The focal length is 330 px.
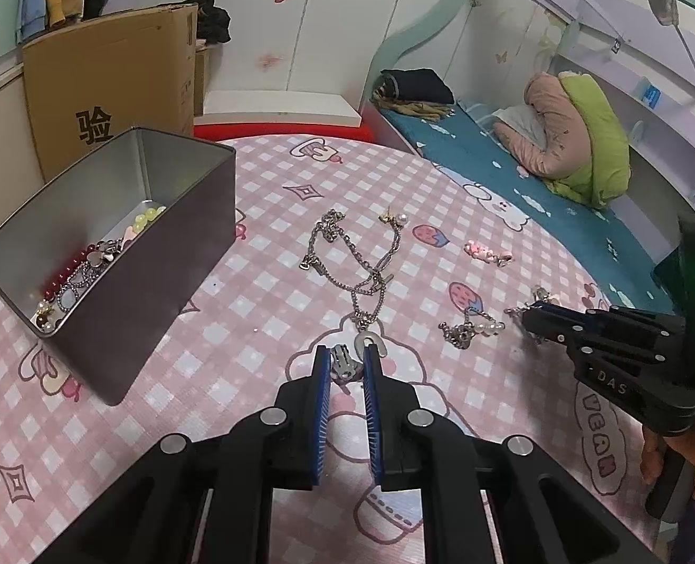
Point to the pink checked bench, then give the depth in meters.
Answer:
(268, 247), 0.218 meters

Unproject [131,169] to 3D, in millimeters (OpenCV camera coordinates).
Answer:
(-156, -80, 187)

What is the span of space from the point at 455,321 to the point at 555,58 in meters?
2.18

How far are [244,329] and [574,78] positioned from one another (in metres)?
1.70

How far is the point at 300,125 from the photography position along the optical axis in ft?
3.77

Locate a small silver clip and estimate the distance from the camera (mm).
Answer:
(345, 369), 125 mm

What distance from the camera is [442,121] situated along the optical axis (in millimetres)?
1335

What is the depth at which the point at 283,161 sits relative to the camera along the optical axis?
0.29 metres

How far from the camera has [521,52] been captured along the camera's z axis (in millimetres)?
1338

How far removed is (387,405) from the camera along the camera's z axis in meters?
0.09

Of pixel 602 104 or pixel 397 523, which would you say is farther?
pixel 602 104

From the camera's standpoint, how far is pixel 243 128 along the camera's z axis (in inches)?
42.04

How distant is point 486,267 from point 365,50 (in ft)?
4.78

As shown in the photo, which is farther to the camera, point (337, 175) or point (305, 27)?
point (305, 27)

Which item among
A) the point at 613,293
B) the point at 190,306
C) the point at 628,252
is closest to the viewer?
the point at 190,306

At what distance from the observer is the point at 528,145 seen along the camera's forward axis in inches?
48.32

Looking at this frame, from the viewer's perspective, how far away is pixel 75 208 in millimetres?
148

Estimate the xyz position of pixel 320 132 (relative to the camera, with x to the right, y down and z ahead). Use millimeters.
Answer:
(-107, -590, 1188)

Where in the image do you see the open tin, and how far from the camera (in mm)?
(99,258), 167 mm

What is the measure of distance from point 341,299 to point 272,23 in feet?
4.66
